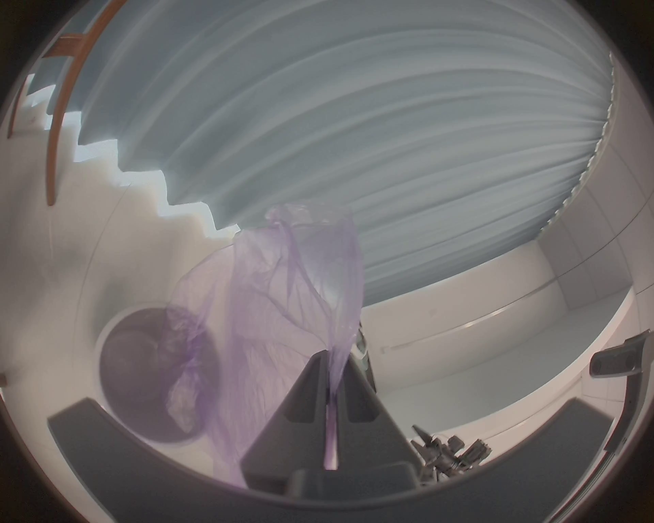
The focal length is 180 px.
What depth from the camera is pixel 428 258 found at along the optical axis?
1157 millimetres

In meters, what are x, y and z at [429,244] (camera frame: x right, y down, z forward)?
(0.655, -0.113, 1.023)

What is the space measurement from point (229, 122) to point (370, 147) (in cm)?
37.2

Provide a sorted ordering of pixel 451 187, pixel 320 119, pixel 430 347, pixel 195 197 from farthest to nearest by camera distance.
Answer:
pixel 430 347 → pixel 451 187 → pixel 195 197 → pixel 320 119

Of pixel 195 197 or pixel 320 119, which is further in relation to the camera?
pixel 195 197

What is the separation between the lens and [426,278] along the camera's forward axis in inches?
61.76

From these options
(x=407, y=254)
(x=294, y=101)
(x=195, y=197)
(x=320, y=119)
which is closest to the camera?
(x=294, y=101)

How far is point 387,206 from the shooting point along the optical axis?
2.353ft

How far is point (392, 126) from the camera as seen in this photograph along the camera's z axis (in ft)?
1.34

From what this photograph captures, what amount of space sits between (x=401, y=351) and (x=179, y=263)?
2090mm

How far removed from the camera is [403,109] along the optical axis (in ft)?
1.25

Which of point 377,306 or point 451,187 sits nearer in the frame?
point 451,187

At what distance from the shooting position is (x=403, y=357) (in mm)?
1732

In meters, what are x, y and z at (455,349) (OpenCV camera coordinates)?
(1.418, 0.960, 1.554)

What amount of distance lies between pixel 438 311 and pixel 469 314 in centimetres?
37.3

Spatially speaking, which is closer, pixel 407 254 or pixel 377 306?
pixel 407 254

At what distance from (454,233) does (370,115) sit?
2.952ft

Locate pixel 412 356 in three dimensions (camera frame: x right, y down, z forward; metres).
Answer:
(0.955, 1.046, 1.699)

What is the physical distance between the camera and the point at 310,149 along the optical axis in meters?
0.46

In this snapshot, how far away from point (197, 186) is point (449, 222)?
116.1cm

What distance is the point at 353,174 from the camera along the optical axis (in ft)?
1.88

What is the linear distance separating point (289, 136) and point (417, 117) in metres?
0.37

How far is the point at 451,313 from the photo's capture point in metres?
1.66
